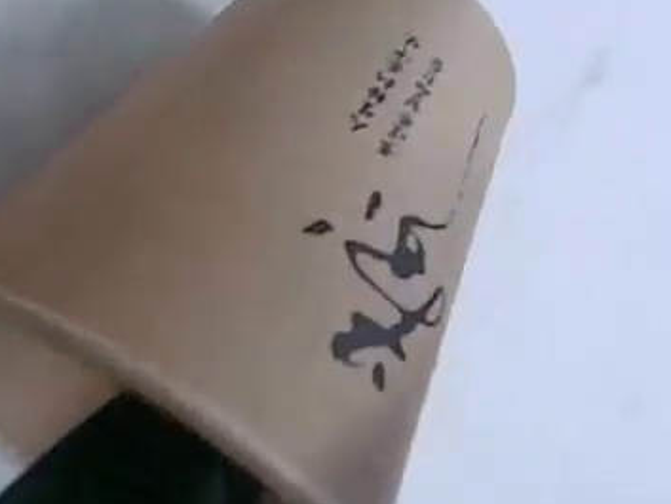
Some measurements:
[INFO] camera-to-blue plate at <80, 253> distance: Not in the image
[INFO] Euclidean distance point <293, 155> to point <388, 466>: 4 cm
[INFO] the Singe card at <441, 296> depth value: No Singe card in view
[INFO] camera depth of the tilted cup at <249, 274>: 10 cm
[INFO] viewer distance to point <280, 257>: 10 cm
